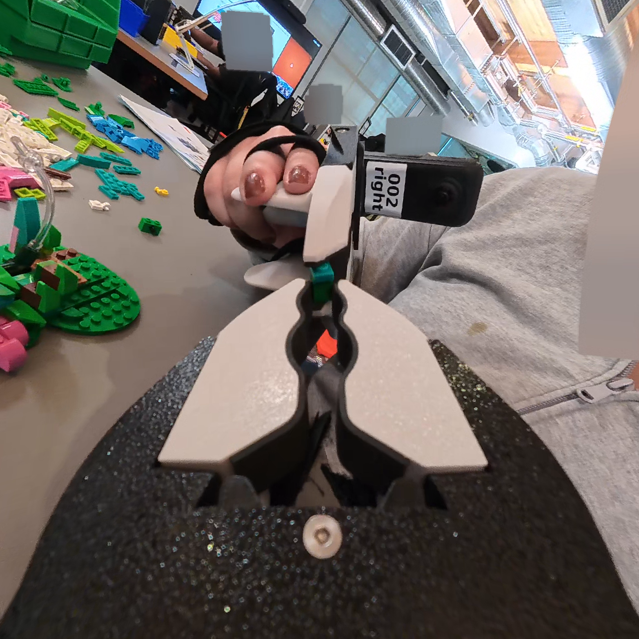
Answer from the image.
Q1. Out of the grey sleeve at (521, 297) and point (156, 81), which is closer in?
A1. the grey sleeve at (521, 297)

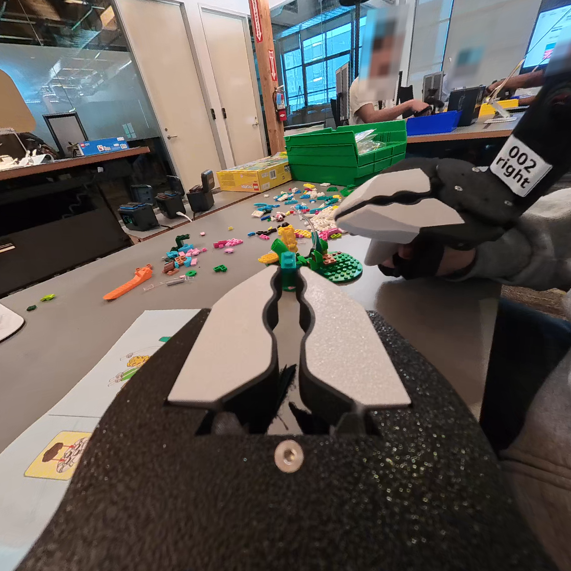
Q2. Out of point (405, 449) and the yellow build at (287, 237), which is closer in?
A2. point (405, 449)

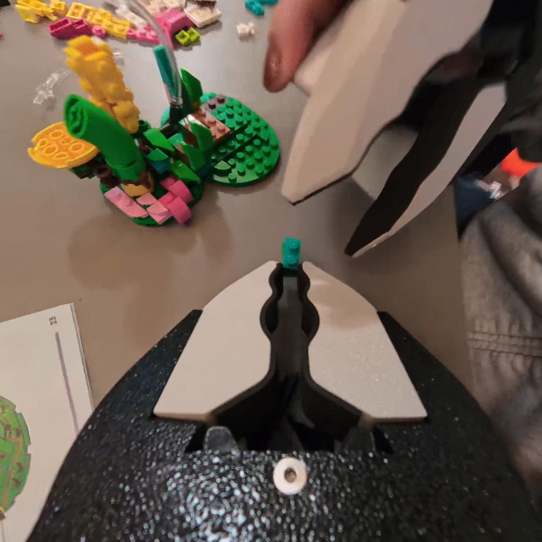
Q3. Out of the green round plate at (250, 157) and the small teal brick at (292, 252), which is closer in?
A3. the small teal brick

